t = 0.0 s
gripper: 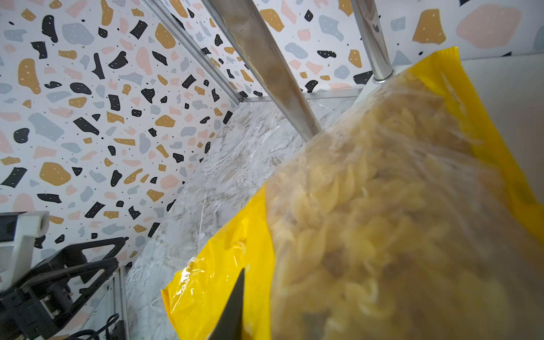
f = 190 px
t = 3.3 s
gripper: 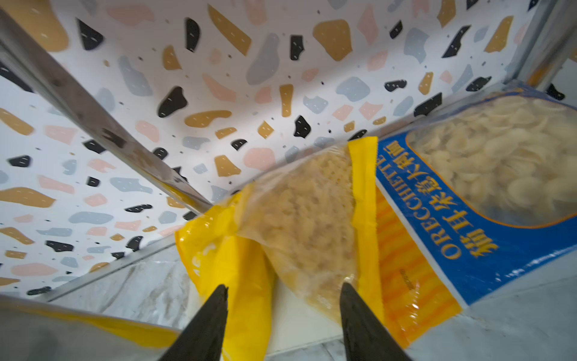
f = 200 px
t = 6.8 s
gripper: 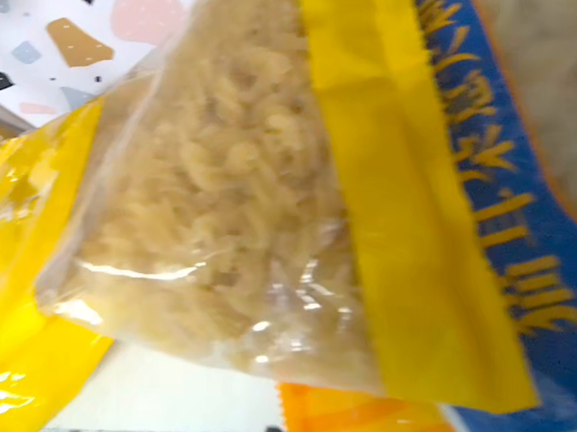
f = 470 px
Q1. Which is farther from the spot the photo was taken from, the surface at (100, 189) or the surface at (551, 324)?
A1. the surface at (100, 189)

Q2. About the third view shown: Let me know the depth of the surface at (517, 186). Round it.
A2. 0.14m

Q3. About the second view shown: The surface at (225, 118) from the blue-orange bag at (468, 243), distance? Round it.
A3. 0.31m

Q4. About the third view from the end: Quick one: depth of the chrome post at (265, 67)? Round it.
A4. 0.18m

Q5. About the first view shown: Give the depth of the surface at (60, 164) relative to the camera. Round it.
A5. 0.54m

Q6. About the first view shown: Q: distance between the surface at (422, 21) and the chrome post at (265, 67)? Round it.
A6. 0.28m

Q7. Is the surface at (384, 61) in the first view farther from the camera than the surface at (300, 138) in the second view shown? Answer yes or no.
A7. no

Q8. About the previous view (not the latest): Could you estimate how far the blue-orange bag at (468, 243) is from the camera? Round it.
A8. 0.16m

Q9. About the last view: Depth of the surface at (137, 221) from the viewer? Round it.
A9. 0.16m

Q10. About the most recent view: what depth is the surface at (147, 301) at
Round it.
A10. 0.15m

